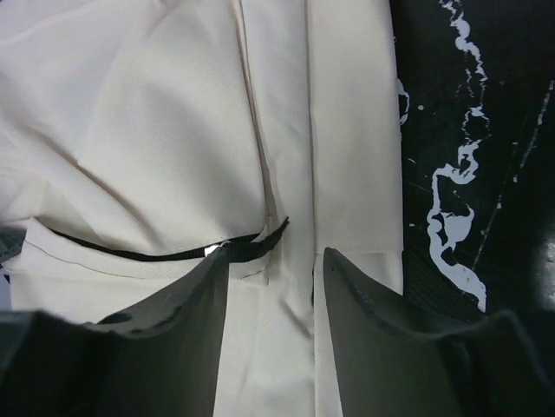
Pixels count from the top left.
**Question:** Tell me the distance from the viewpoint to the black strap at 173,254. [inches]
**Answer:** 8.3 in

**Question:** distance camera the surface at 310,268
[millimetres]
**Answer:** 193 mm

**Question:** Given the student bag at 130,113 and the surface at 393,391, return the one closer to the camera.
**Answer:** the surface at 393,391

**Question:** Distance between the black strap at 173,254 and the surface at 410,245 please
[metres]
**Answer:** 0.142 m

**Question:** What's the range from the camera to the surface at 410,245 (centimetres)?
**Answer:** 19.4 cm

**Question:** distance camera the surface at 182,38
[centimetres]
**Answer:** 19.5 cm

